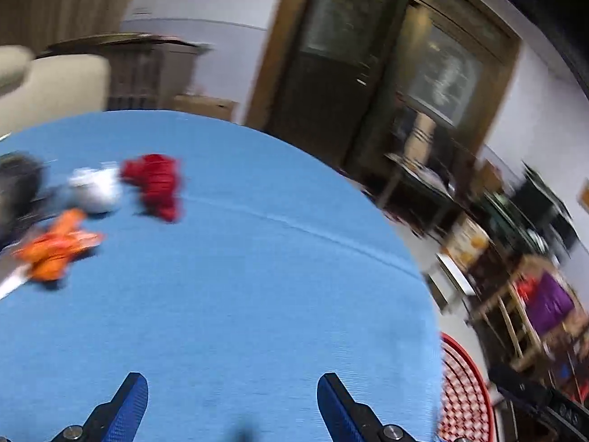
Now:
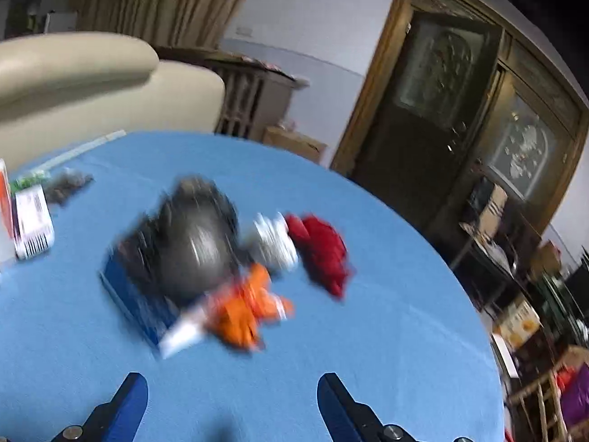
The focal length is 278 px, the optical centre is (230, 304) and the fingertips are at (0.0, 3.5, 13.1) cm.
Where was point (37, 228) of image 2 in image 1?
out of view
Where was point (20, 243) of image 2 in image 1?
out of view
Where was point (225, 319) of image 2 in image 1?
[35, 261]
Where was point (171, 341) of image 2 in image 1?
out of view
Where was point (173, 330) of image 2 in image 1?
out of view
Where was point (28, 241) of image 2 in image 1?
out of view
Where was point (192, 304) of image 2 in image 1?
out of view
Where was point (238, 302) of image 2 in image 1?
[44, 243]
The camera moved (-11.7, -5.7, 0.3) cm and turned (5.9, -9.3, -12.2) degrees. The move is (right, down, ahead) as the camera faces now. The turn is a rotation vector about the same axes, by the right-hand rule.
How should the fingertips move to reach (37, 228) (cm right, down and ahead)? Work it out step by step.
Match in image 1: out of view, so can't triangulate
Estimated depth ≈ 23.3 cm
Right of the camera ≈ -20.3 cm
Down from the camera ≈ -8.0 cm
Offset = (right, down, depth) - fingertips = (-20.3, -8.0, 23.3) - (0.0, 3.5, 13.1) = (-20.3, -11.5, 10.2) cm
Between the fingers? no
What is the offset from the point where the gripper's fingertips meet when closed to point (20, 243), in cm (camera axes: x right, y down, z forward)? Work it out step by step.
Match in image 1: out of view, so can't triangulate
Estimated depth ≈ 22.1 cm
Right of the camera ≈ -21.6 cm
Down from the camera ≈ -6.2 cm
Offset = (right, down, depth) - fingertips = (-21.6, -6.2, 22.1) - (0.0, 3.5, 13.1) = (-21.6, -9.7, 9.0) cm
Between the fingers? no
